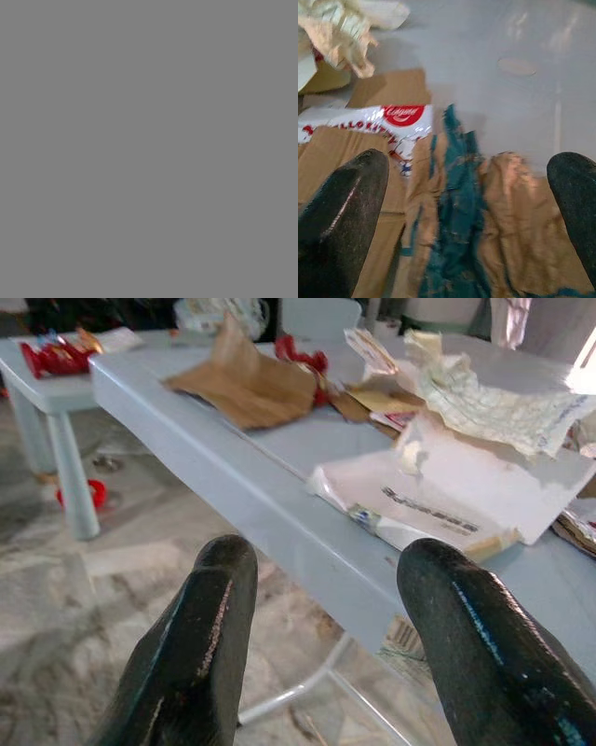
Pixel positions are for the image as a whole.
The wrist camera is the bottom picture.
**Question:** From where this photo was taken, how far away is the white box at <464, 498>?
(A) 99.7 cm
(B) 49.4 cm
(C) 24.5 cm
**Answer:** C

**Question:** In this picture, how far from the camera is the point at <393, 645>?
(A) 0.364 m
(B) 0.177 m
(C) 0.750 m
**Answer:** B

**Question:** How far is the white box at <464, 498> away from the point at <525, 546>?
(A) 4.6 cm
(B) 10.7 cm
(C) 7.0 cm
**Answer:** A

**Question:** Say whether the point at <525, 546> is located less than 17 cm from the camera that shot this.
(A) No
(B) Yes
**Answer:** A

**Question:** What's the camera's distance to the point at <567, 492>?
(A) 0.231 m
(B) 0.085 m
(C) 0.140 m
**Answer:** A

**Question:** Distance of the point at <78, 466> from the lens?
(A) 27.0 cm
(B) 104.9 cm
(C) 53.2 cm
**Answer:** B

